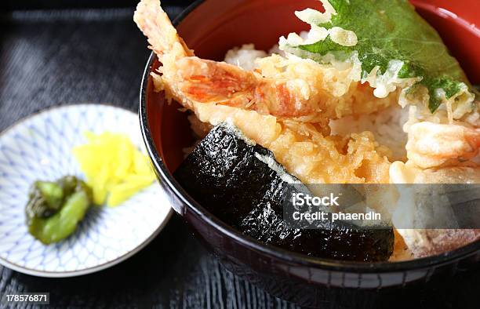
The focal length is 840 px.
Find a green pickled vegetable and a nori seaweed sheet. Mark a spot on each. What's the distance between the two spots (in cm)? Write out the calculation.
Green pickled vegetable: at (56, 209), depth: about 40.0 cm
Nori seaweed sheet: at (263, 201), depth: about 32.2 cm
Offset in the image plane: about 9.7 cm
Depth offset = 40.0 - 32.2 = 7.8 cm
Total distance = sqrt(offset in the image plane^2 + depth offset^2) = sqrt(9.7^2 + 7.8^2) = 12.4 cm
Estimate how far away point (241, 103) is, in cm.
31.9
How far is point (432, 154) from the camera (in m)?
0.31
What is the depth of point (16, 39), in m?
0.49
